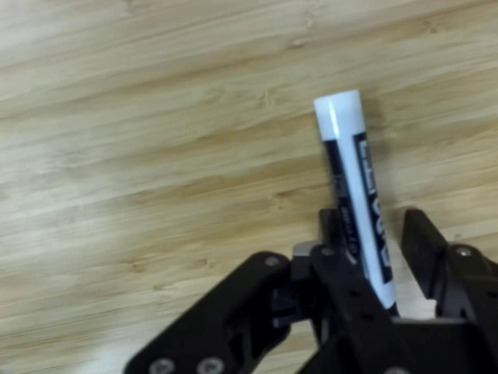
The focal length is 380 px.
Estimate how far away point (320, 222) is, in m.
0.17
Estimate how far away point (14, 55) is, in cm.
15.9
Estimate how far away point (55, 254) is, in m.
0.18
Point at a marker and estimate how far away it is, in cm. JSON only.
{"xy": [347, 150], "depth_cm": 15.1}
